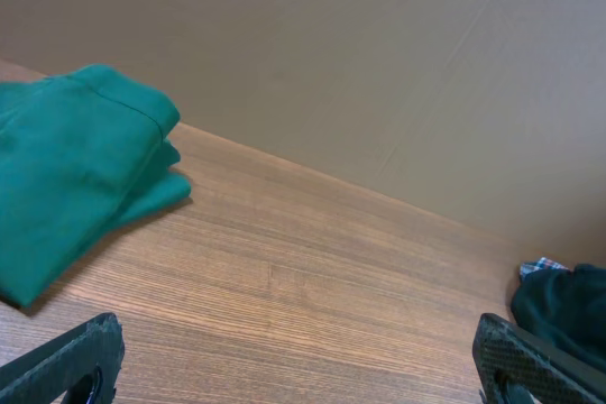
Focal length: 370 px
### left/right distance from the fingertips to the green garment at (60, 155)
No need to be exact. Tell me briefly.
20 centimetres to the left or so.

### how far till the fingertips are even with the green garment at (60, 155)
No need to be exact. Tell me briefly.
About 21 centimetres, forward only.

